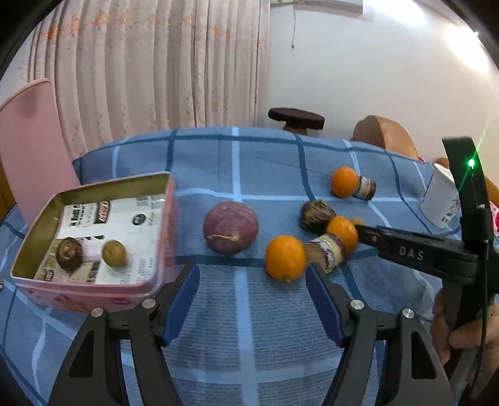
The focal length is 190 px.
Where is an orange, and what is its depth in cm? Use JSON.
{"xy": [284, 254], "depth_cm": 15.0}
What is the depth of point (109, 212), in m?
0.207
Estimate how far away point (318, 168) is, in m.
0.294
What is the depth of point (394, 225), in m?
0.231
